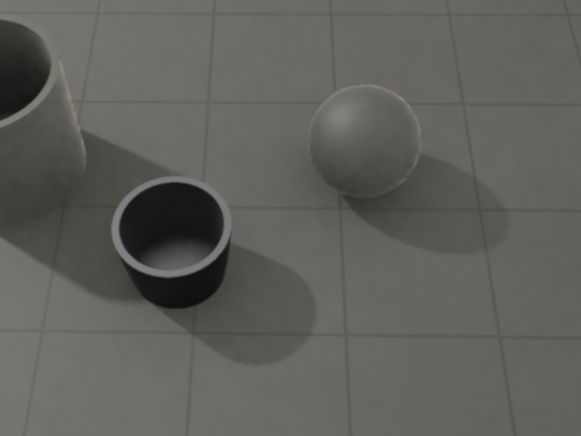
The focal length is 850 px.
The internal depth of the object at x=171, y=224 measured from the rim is 24 millimetres.
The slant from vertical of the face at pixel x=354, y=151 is 40 degrees.
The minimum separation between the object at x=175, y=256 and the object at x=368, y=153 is 38 millimetres.
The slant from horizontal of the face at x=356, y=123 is 24 degrees.
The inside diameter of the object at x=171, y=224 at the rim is 34 millimetres.
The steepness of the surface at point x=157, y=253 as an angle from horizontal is 0 degrees.
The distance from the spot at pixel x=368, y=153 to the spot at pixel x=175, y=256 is 75 millimetres.
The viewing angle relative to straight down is 34 degrees.
